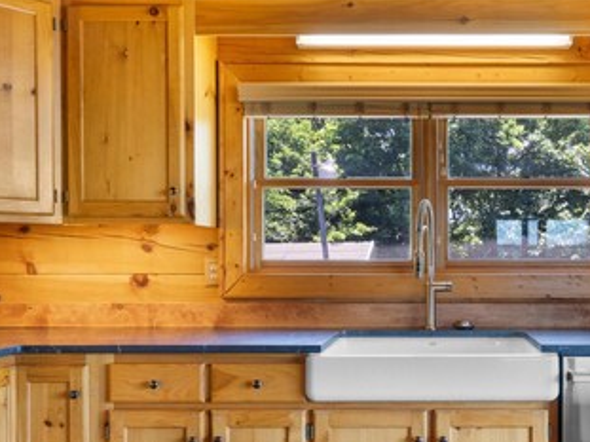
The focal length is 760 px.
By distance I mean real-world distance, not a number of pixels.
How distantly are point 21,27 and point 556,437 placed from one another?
253 cm

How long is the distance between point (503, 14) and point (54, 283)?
225 centimetres

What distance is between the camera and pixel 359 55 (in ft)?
11.2

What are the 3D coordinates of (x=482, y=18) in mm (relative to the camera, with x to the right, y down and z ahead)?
(747, -809, 2991)

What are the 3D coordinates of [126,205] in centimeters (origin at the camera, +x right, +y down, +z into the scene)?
(-65, -6, 314)

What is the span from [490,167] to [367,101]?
0.63 m

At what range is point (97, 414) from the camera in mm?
2869

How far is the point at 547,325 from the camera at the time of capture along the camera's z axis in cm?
321

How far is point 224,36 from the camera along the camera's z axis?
336 centimetres

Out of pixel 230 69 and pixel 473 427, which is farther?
pixel 230 69

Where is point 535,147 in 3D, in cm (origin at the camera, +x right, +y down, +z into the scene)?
(110, -34, 337)

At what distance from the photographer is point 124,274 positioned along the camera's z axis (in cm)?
350

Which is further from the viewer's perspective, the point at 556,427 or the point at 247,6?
the point at 247,6

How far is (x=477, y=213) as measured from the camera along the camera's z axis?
133 inches

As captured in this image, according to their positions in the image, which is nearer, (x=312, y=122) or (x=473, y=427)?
(x=473, y=427)

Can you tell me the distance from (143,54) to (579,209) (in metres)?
1.97

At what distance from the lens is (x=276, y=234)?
350 centimetres

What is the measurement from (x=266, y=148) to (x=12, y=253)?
120cm

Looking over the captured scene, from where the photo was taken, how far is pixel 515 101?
326cm

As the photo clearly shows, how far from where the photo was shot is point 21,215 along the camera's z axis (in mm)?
3106

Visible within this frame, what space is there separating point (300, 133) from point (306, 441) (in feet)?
4.68
